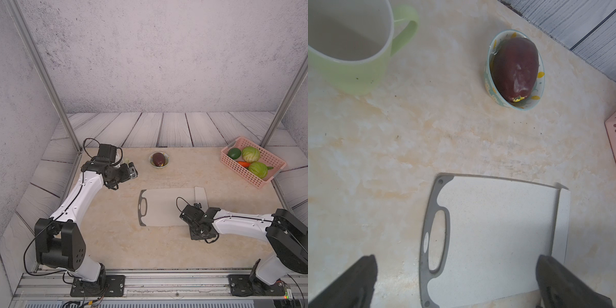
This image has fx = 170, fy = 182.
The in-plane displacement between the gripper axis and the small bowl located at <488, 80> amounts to 2 inches right and 3 inches up.
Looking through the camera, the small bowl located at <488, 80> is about 10 inches away.
